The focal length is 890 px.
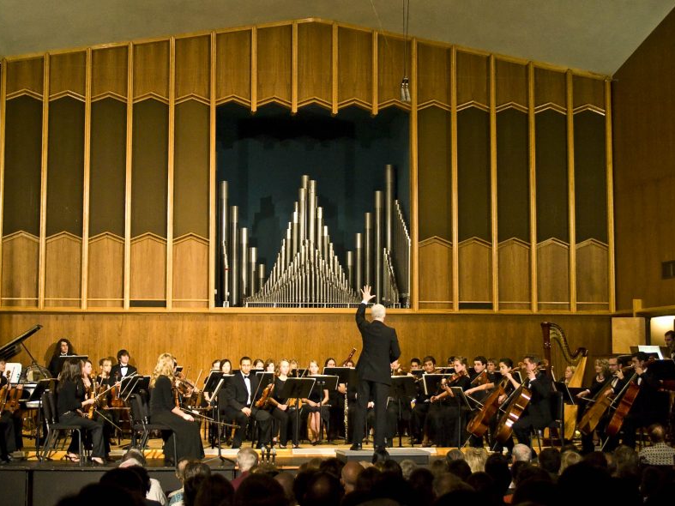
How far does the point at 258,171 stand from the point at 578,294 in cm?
589

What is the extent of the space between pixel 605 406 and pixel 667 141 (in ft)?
17.3

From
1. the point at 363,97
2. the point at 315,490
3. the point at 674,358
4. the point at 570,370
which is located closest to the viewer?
the point at 315,490

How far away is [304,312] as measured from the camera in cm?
1438

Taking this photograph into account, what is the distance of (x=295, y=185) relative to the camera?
51.8 ft

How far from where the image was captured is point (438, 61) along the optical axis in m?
15.2

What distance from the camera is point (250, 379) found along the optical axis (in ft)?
36.7

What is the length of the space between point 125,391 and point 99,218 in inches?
176

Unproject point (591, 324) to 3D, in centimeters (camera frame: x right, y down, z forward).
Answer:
(422, 119, 1488)

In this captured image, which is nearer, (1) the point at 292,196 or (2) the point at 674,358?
(2) the point at 674,358

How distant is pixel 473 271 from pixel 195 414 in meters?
6.39

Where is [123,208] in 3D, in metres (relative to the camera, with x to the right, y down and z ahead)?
(-3.46, -0.71, 14.47)

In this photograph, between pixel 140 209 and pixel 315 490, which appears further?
pixel 140 209

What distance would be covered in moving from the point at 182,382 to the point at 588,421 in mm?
4671

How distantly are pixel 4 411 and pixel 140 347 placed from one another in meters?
4.24

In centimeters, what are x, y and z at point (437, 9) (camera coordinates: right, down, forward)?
(156, -378, 1387)

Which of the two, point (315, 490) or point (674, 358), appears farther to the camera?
point (674, 358)

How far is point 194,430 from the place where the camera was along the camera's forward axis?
9.25m

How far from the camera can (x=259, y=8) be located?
14248mm

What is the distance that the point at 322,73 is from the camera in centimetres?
1497

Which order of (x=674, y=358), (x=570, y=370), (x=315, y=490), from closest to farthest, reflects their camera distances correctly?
(x=315, y=490) → (x=674, y=358) → (x=570, y=370)

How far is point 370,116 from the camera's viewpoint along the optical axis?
15.8 metres

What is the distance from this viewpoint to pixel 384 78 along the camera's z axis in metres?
15.0
